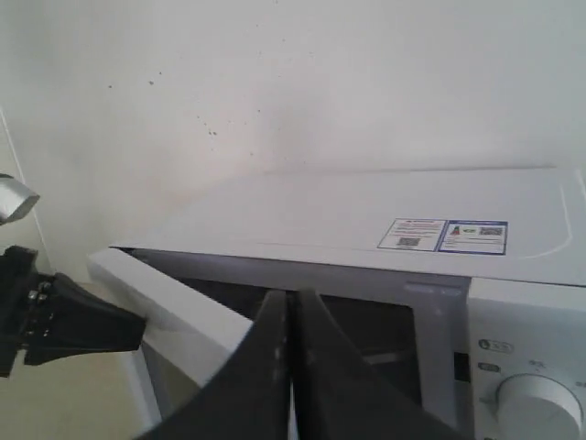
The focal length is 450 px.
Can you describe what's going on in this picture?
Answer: A pale appliance with a round knob on its front stands against a plain white wall, and a drawer-like part at its front is pulled out. A black robot gripper reaches in from the left beside the open part. Dark, blurry gripper fingers rise from the bottom of the view.
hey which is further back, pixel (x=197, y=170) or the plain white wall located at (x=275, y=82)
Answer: pixel (x=197, y=170)
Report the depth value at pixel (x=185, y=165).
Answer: approx. 81.4 cm
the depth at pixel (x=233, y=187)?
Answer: approx. 65.6 cm
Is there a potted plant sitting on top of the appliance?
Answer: No, there's no plant.
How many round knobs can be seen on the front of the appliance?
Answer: There is one round knob.
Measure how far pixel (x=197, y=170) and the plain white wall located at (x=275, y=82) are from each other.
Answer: approx. 22.8 cm
